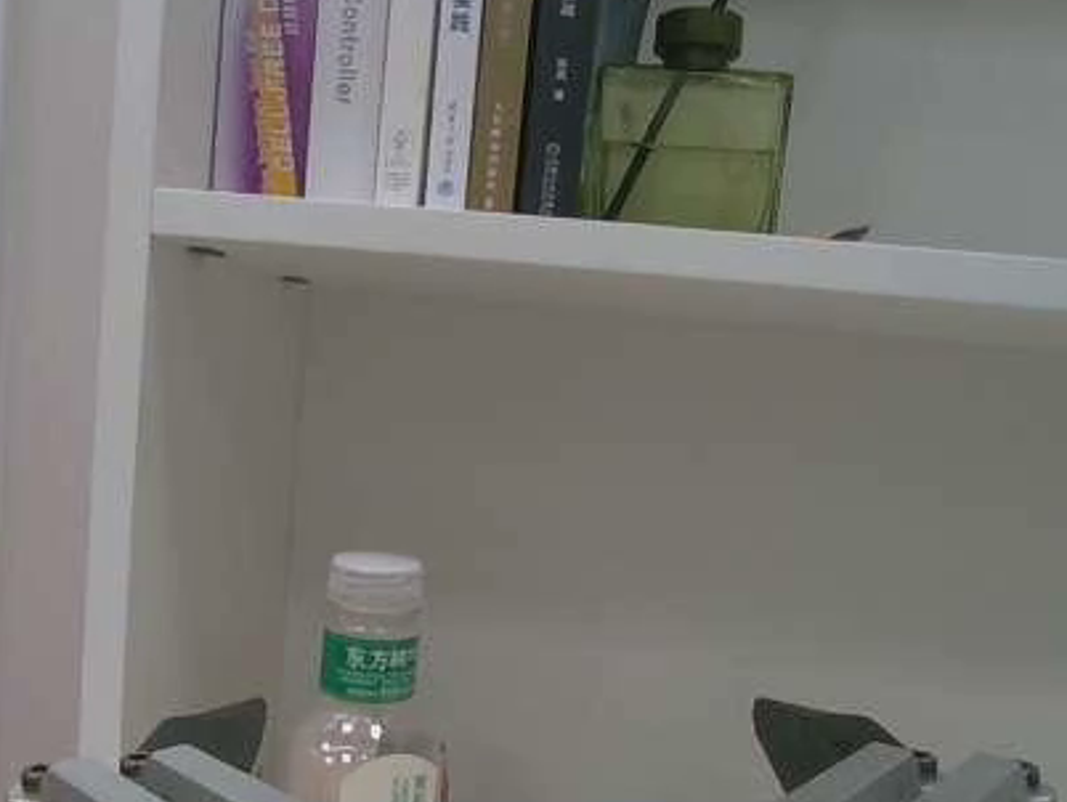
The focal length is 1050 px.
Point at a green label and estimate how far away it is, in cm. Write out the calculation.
Position in the image: (367, 670)
Endpoints: (321, 666), (414, 672)
Size in pixels = √((414 − 321)² + (672 − 666)²) = 93 px
True size ≈ 3.8 cm
Depth = focal length × true size / size in pixels = 1050 × 3.8 / 93 = 42.9 cm
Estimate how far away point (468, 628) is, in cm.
64.6
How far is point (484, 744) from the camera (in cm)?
65.2
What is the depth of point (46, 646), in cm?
69.3
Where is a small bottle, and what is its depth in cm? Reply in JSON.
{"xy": [715, 160], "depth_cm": 48.3}
